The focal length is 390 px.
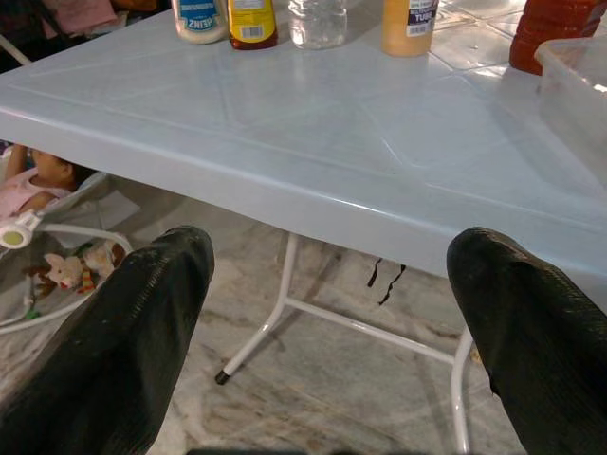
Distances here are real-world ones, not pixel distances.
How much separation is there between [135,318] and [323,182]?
202mm

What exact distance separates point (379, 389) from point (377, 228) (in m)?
0.726

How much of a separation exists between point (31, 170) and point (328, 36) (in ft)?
2.989

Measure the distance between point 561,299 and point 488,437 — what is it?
888mm

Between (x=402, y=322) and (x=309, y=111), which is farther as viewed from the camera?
(x=402, y=322)

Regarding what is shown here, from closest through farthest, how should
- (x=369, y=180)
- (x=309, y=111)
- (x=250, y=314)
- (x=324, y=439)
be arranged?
(x=369, y=180) < (x=309, y=111) < (x=324, y=439) < (x=250, y=314)

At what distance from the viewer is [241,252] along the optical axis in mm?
1147

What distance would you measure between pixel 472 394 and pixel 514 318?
90.2 centimetres

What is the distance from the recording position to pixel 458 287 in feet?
0.315

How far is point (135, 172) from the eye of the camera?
318 millimetres

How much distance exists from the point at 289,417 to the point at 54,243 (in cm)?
83.9

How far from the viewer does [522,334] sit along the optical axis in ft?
0.228

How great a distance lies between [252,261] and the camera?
3.678 feet

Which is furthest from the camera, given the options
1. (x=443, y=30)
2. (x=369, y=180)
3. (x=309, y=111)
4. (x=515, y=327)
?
(x=443, y=30)

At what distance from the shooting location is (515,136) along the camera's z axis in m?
0.286

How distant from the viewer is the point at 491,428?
0.791 meters

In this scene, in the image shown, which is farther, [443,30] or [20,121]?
[443,30]

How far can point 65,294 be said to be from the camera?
1.055 metres

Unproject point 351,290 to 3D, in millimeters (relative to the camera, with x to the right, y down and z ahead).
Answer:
(122, 165, 1040)

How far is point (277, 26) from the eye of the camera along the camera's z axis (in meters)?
0.470

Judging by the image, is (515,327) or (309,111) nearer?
(515,327)

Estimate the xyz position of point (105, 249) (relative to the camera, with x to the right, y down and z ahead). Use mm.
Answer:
(-560, 58, 1078)

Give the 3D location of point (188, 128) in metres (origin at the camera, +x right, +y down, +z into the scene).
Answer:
(-0.095, -0.082, 0.312)
